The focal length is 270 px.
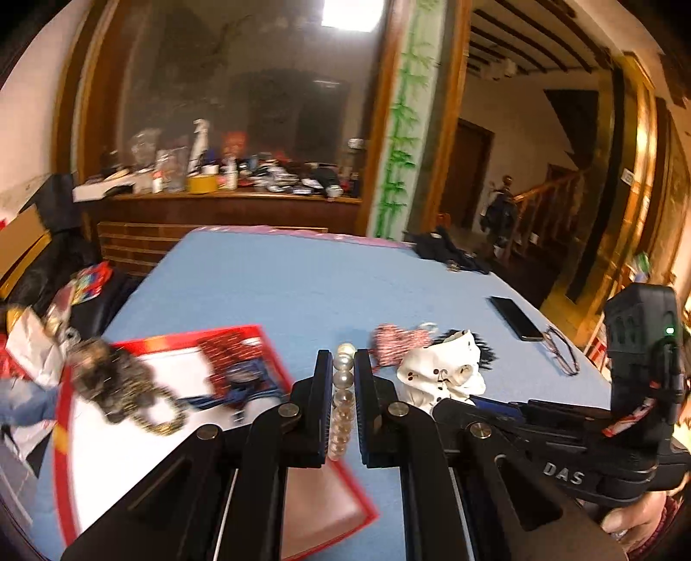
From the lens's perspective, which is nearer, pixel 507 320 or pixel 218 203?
pixel 507 320

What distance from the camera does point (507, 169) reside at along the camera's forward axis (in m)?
4.05

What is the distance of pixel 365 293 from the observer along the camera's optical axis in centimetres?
50.4

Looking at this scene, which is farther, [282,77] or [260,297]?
[282,77]

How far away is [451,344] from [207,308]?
363 mm

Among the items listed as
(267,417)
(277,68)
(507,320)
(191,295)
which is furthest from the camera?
(277,68)

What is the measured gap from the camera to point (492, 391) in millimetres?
316

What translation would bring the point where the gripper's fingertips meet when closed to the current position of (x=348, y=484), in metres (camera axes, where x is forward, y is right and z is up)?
(0.055, 0.004, -0.135)

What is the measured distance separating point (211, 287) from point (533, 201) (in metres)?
3.51

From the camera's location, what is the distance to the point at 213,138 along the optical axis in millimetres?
824

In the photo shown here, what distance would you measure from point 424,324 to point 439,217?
4.38 metres

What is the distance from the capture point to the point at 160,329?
0.31 metres

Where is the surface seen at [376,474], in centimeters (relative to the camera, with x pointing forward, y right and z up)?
(20.4, 3.1, -17.5)

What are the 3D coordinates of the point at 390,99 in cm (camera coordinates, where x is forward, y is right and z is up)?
(71.3, 15.7, 63.7)

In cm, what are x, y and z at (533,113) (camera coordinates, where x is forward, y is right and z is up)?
(339.7, 381.6, 353.9)

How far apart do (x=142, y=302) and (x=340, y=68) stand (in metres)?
0.99

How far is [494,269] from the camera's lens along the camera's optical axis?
9.002 feet

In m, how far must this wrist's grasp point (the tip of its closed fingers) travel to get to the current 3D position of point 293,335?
0.25

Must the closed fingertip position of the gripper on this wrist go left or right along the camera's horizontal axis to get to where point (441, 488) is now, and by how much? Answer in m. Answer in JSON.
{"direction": "right", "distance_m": 0.023}

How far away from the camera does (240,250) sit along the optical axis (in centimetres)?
58.0

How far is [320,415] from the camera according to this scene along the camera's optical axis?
8.0 cm

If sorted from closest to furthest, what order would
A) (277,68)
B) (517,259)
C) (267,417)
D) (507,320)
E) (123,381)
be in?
(267,417), (123,381), (507,320), (277,68), (517,259)

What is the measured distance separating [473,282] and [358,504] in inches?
24.21

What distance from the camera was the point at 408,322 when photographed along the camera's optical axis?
44.3cm

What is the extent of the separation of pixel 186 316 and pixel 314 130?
2.697 feet

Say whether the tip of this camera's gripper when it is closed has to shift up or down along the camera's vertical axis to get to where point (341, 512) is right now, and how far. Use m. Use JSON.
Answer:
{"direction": "down", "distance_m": 0.154}

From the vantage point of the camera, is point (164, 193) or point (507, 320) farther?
point (164, 193)
